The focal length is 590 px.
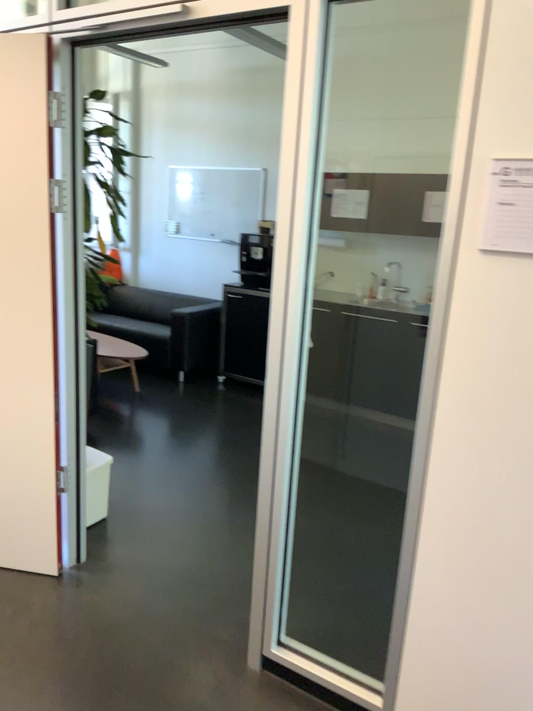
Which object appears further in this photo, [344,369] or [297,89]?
[344,369]

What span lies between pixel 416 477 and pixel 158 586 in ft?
4.40

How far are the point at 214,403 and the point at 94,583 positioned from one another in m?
2.41

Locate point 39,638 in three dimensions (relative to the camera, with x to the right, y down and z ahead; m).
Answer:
(-0.81, 1.04, 2.12)

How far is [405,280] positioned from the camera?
4871 mm

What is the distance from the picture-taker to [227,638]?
2.18 meters

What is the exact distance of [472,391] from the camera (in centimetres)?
152

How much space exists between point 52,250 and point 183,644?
1.52 m

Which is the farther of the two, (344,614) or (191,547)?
(191,547)

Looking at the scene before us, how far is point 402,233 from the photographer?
15.2 ft

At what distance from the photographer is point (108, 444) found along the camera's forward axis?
389cm

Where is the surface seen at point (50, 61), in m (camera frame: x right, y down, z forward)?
(-0.76, -1.01, 2.09)

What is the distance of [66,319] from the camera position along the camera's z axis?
2322 millimetres

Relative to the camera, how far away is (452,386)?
1.54m

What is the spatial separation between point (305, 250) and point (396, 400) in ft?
9.83

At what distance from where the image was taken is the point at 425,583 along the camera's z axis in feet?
5.51

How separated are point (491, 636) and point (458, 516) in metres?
0.33

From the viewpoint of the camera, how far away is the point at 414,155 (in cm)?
473

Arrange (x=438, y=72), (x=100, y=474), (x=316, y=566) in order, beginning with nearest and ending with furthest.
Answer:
(x=316, y=566) < (x=100, y=474) < (x=438, y=72)

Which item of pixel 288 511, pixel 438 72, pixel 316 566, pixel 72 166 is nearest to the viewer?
pixel 288 511

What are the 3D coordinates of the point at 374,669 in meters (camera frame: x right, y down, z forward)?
(0.38, 1.13, 2.09)

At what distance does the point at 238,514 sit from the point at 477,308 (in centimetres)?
197

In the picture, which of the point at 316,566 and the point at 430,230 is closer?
the point at 316,566
